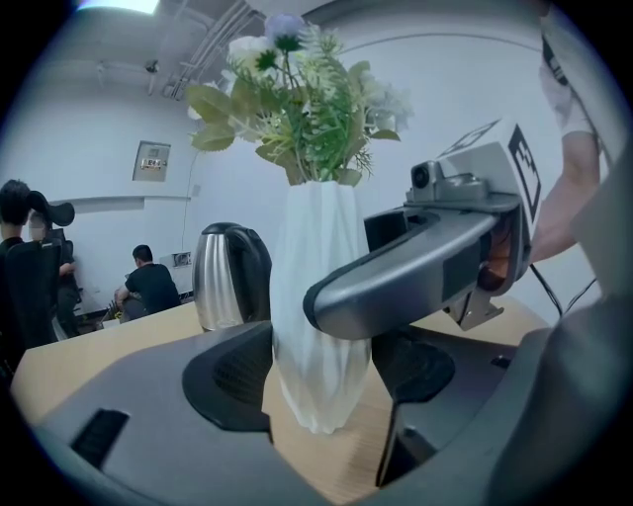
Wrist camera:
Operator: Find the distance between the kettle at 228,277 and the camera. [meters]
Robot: 0.235 m.
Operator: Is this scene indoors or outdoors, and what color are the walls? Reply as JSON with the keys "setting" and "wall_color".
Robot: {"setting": "indoors", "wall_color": "white"}
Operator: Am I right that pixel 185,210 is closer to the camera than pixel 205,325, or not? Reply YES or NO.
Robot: NO.
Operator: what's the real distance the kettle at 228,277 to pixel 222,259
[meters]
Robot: 0.034 m.
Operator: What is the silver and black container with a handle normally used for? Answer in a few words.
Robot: Heating or pouring water
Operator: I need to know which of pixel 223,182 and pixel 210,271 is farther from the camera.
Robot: Pixel 223,182.
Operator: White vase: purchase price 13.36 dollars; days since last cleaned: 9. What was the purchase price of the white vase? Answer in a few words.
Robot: 13.36 dollars
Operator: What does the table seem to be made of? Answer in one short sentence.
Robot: The table seems to be made of light-colored wood.
